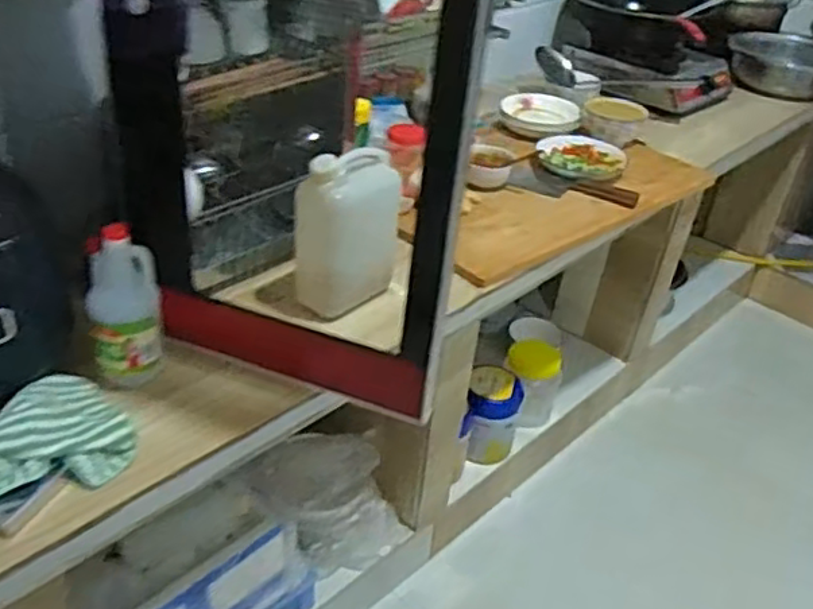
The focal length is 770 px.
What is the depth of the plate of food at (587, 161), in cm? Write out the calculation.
Endpoints: (535, 154), (627, 159)
Actual size ≈ 18.1 cm
Size in pixels = √((627 - 535)² + (159 - 154)²) = 92 px
Depth = focal length × actual size / size in pixels = 770 × 18.1 / 92 = 151.5 cm
